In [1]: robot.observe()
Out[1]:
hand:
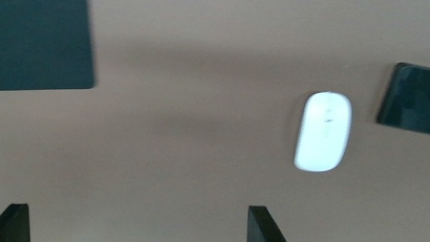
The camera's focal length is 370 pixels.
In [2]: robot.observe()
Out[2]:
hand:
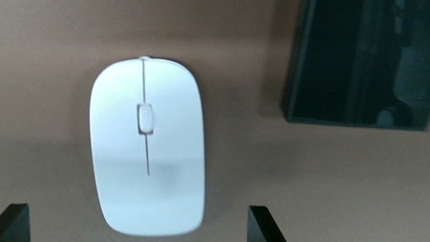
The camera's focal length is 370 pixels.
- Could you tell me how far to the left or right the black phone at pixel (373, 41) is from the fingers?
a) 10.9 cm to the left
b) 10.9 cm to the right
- b)
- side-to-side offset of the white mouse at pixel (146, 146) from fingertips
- 0.2 cm to the right
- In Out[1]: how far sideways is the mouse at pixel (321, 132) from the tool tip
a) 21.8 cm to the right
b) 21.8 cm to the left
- a)
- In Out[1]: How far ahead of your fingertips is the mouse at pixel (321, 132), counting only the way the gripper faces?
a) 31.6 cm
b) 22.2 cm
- a)
